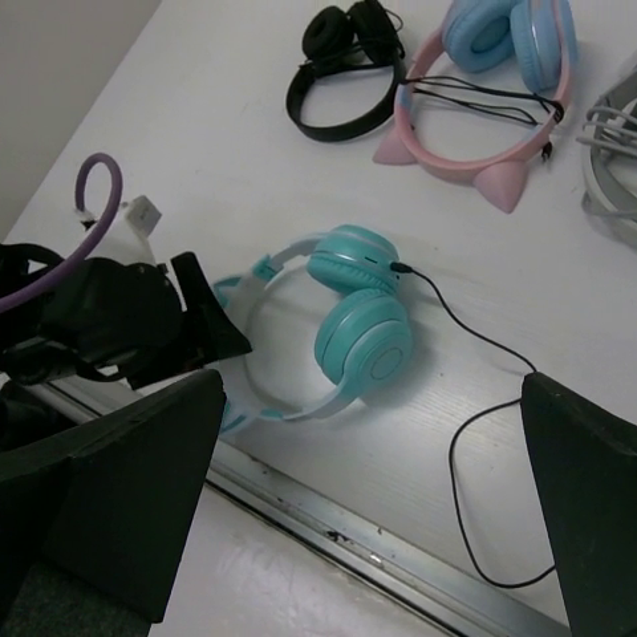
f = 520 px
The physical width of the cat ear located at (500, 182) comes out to 46 millimeters.
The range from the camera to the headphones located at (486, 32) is 516 millimeters.
